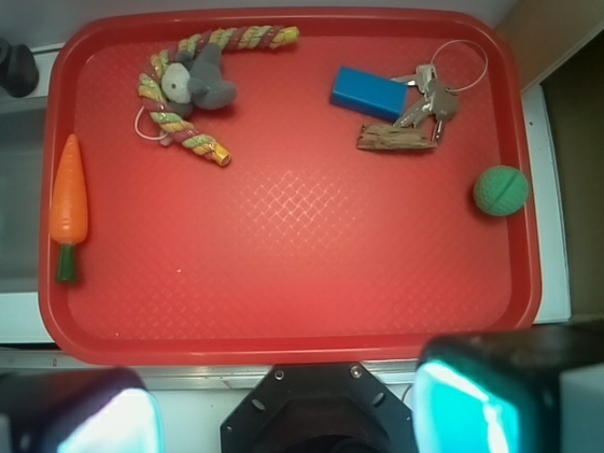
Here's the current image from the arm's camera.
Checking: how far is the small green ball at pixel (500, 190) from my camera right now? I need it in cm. Depth: 28.7 centimetres.
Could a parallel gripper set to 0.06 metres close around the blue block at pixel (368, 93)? Yes
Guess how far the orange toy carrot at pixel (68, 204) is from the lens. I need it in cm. The orange toy carrot at pixel (68, 204) sits about 27.5 centimetres away.
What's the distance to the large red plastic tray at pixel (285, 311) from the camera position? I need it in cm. About 29.5 centimetres.
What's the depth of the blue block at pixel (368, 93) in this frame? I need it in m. The blue block at pixel (368, 93) sits about 0.302 metres away.
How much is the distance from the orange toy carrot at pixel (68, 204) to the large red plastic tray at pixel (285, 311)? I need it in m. Looks like 0.195 metres.
